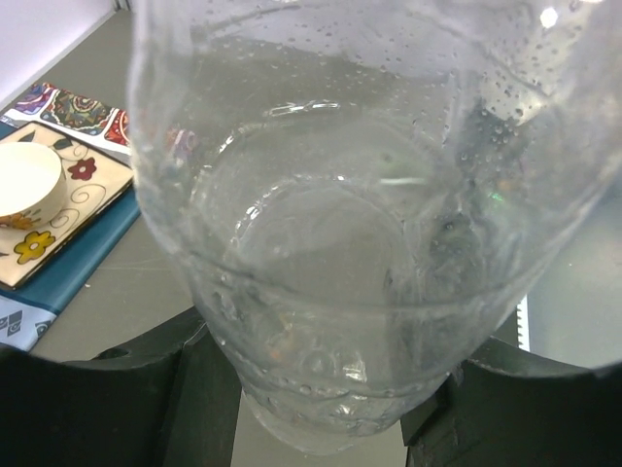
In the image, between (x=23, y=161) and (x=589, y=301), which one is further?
(x=589, y=301)

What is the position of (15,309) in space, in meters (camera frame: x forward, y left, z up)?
(0.423, 0.339, -0.085)

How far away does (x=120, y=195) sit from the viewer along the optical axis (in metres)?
0.517

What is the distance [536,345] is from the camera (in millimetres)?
457

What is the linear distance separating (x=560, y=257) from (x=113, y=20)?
0.935 metres

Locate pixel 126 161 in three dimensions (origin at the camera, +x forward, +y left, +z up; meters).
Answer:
(0.560, 0.281, 0.109)

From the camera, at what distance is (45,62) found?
2.251 ft

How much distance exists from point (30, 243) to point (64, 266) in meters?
0.053

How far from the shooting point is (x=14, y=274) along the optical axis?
43.2 cm

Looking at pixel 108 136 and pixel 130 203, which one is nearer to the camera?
pixel 130 203

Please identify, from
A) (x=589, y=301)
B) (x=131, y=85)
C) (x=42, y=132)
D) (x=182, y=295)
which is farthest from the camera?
(x=131, y=85)

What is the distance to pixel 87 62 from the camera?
0.690 m

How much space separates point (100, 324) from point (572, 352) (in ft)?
1.837

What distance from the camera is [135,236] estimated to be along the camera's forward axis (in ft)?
1.625

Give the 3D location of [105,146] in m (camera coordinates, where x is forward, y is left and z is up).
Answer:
(0.574, 0.321, 0.134)

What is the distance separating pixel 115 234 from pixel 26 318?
132mm

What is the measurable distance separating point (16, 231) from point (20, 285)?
80mm

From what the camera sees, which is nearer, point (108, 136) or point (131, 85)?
point (108, 136)

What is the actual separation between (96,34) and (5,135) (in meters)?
0.307

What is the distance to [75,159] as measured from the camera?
0.540 m

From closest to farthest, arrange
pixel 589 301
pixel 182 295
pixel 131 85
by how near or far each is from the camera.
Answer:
pixel 182 295 → pixel 589 301 → pixel 131 85

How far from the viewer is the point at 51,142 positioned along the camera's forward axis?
0.552m

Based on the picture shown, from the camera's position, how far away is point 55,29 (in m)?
0.704
